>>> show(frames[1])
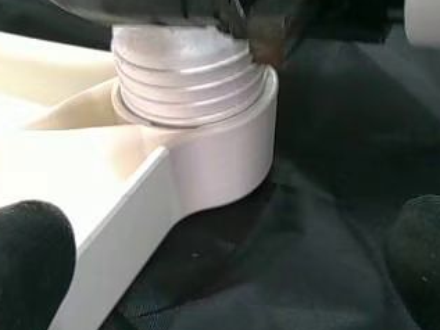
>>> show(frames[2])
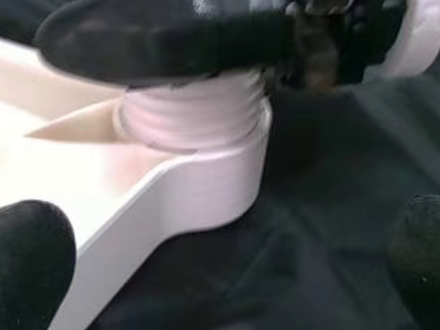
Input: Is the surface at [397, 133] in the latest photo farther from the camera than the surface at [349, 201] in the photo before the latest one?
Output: yes
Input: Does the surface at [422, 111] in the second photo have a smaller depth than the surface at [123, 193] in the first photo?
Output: no
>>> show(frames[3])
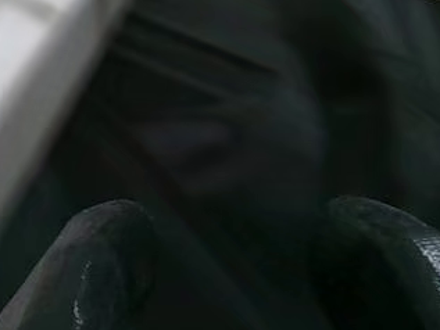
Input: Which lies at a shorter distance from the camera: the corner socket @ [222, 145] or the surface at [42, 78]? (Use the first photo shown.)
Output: the corner socket @ [222, 145]
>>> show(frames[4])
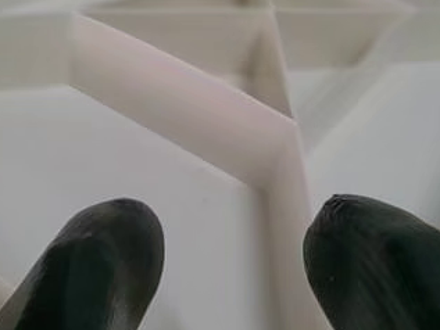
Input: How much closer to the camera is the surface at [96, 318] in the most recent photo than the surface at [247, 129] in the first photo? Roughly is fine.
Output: 118 mm
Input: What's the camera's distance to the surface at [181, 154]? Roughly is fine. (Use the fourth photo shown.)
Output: 190 mm
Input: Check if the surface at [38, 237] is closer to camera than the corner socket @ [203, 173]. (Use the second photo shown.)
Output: yes
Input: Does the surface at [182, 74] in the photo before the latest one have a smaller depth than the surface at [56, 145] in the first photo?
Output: no
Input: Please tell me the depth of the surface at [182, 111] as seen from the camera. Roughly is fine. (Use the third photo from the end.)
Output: 179 mm
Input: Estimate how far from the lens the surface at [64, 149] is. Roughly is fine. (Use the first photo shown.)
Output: 185 mm
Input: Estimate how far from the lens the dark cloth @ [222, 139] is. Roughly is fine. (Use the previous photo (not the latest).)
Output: 215 mm
